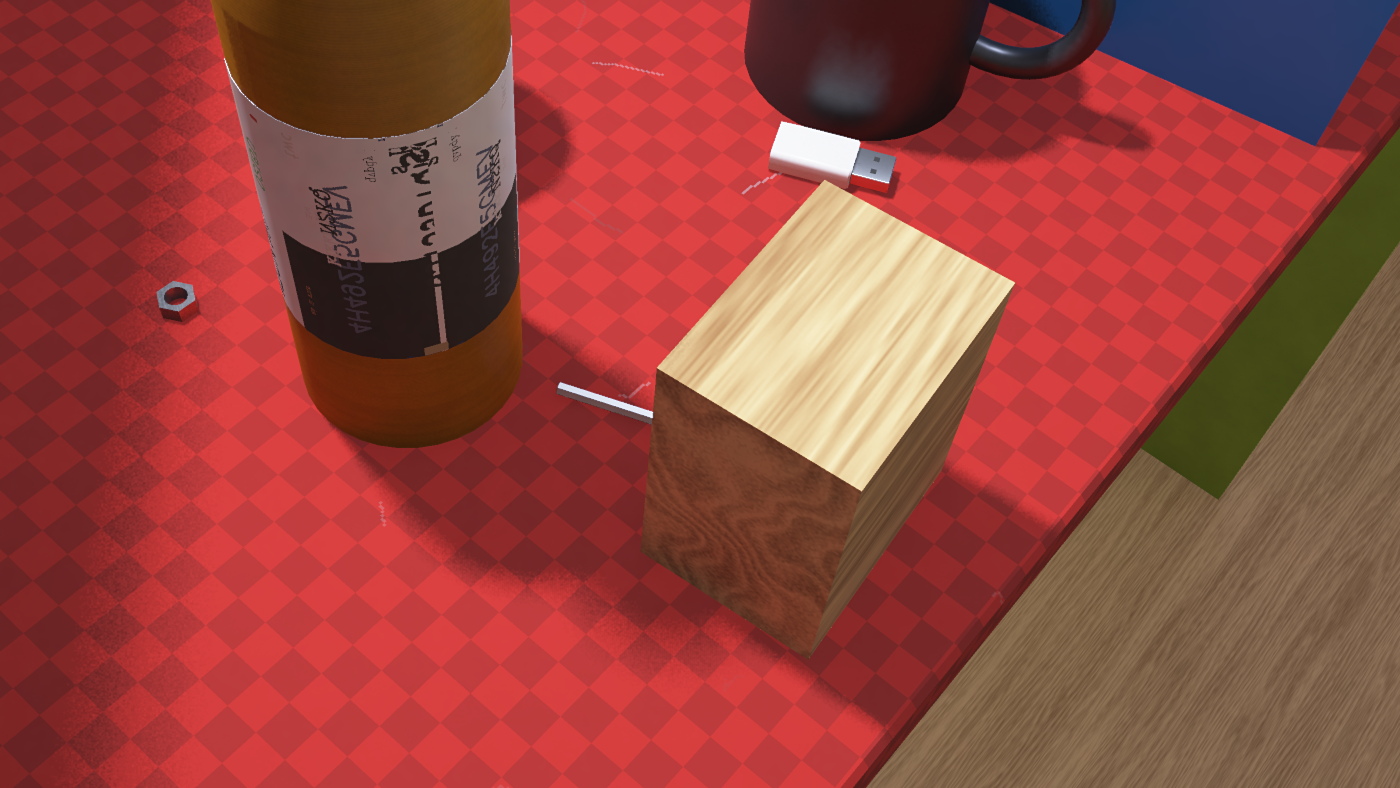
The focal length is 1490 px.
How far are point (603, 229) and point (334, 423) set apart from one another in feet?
0.33

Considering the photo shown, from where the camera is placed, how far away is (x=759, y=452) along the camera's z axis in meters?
0.32

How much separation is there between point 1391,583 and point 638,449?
1303 mm

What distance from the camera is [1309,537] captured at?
1506mm

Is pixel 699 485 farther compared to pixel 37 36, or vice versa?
pixel 37 36

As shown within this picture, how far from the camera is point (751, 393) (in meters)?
0.31

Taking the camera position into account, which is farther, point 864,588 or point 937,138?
point 937,138

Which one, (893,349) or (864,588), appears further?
(864,588)

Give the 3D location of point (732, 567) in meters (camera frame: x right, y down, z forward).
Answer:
(0.008, 0.042, 0.358)

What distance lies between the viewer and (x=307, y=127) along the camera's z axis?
29.9 centimetres

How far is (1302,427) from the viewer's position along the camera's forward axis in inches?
62.38

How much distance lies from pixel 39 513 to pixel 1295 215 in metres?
0.38

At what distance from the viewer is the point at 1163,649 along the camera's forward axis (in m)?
1.42

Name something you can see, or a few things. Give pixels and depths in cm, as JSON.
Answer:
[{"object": "nut", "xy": [174, 294], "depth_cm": 41.4}]

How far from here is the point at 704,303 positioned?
430mm

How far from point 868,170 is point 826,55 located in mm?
37

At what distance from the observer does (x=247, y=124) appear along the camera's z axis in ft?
1.03

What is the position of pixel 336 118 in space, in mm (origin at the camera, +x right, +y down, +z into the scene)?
(-72, -55, 296)
